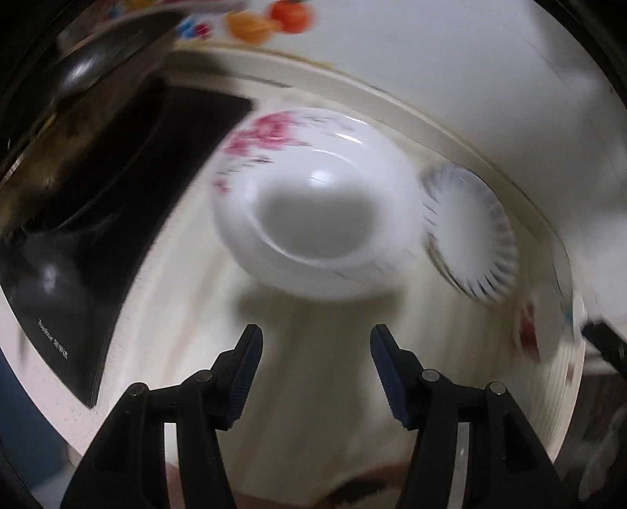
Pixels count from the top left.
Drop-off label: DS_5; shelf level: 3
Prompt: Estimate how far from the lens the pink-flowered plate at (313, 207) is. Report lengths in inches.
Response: 10.5 inches

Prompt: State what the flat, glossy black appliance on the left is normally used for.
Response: It is a cooktop, normally used for heating pans and cooking food.

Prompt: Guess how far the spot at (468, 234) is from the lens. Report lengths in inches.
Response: 12.3 inches

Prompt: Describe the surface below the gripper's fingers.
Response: It is a pale, cream-coloured countertop with faint streaks.

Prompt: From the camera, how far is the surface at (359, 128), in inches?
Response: 11.0 inches

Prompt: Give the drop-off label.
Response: DS_5

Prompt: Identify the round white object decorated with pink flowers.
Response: It is a plate with a pink floral pattern.

